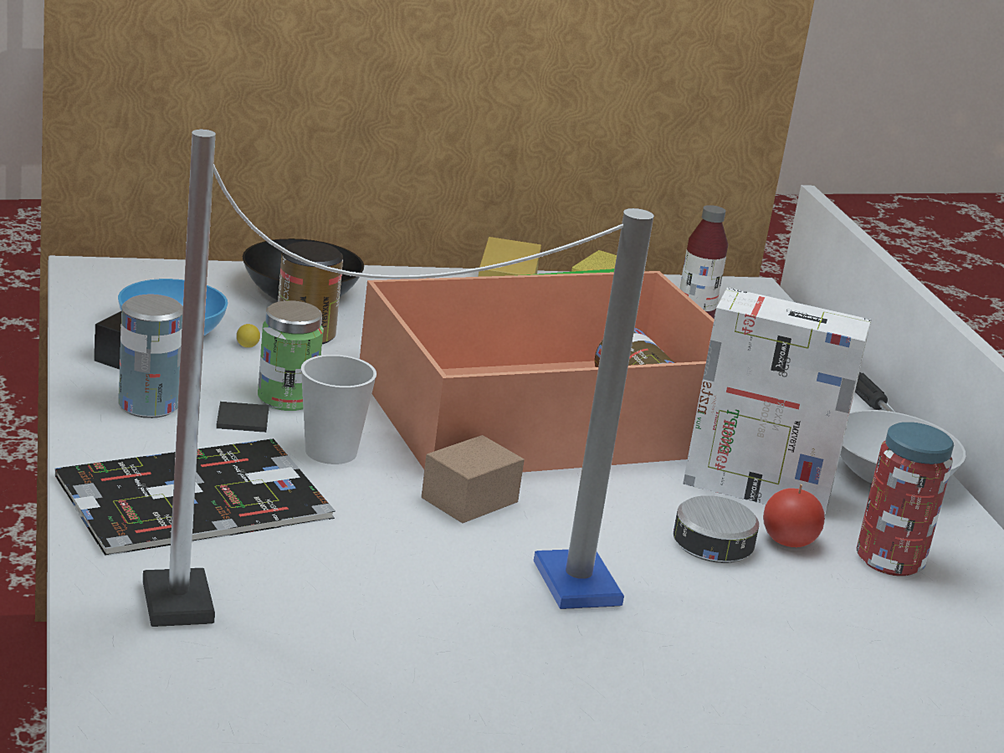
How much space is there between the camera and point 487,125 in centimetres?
242.7

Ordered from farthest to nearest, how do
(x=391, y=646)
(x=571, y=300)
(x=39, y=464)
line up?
(x=39, y=464), (x=571, y=300), (x=391, y=646)

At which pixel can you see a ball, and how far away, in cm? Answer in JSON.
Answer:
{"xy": [248, 335], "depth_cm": 209.6}

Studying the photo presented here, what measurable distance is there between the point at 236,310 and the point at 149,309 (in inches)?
12.96

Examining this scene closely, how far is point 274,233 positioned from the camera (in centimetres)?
242.7

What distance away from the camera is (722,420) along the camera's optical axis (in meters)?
1.892

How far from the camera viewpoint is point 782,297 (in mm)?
2487

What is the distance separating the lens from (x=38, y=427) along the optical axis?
247.5 centimetres

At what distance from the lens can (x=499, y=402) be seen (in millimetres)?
1862

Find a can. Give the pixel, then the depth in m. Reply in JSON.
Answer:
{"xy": [715, 529], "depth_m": 1.780}

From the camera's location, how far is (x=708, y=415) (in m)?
1.895

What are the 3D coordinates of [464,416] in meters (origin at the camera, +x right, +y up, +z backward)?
(-0.039, -0.042, -1.853)

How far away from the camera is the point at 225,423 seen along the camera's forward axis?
1916mm

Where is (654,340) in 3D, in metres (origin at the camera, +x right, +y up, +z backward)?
(0.190, 0.045, -2.190)

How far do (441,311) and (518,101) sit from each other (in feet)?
1.513

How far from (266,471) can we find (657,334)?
584 mm

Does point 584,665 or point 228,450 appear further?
point 228,450

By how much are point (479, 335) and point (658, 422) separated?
27.9 cm

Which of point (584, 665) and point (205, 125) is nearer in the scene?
point (584, 665)
